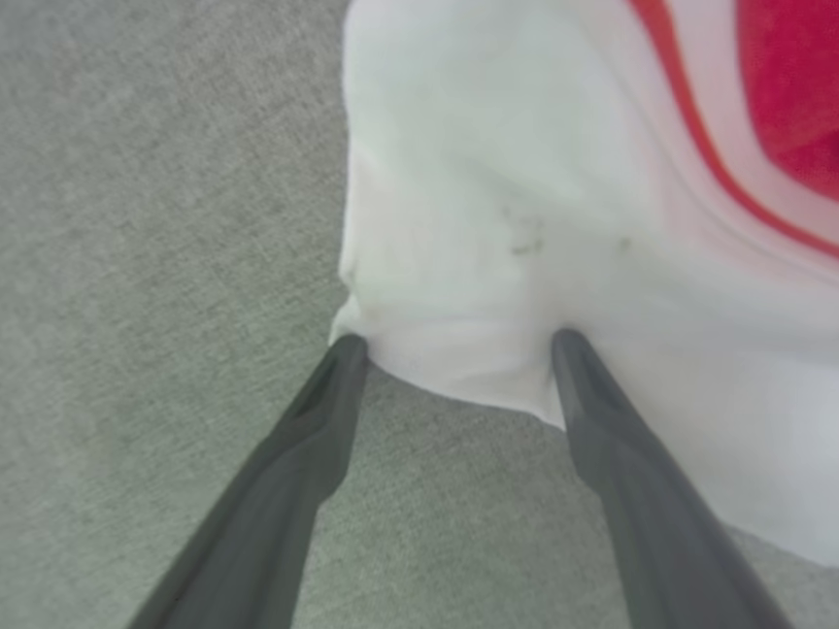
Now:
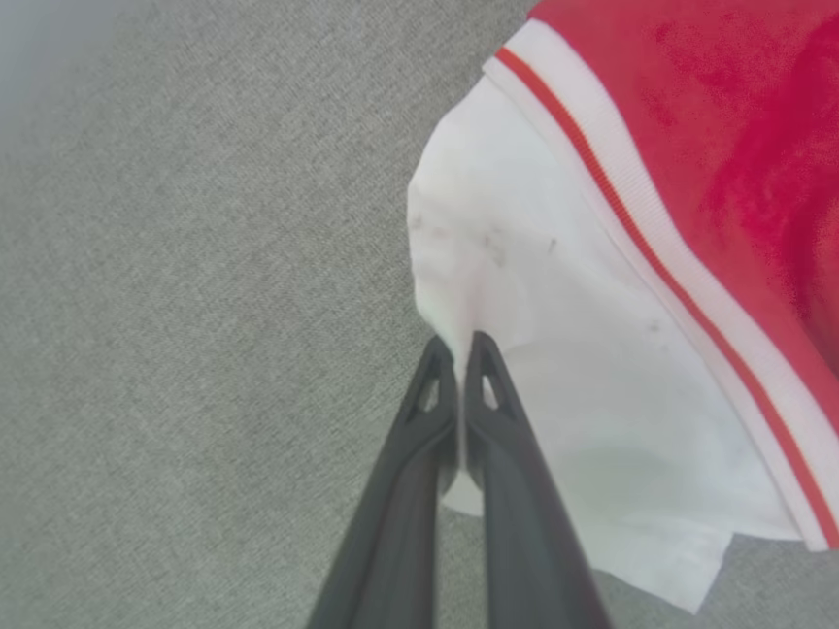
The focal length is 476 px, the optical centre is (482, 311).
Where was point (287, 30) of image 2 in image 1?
out of view
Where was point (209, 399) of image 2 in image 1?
[78, 220]
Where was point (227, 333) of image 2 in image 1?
[111, 112]
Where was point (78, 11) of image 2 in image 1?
out of view
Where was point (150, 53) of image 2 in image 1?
out of view
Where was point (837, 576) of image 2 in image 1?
out of view
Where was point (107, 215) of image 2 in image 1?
out of view
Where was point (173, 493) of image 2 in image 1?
[25, 356]
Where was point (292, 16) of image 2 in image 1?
out of view
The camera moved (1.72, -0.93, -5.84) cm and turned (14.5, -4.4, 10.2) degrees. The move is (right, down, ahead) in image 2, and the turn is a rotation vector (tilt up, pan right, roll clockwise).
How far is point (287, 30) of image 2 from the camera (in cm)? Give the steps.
Match in image 1: out of view, so can't triangulate
Depth by eye ≈ 16.2 cm
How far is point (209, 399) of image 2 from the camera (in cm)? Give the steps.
Match in image 1: (78, 220)
Lens distortion: too large to triangulate
Depth by eye ≈ 15.9 cm
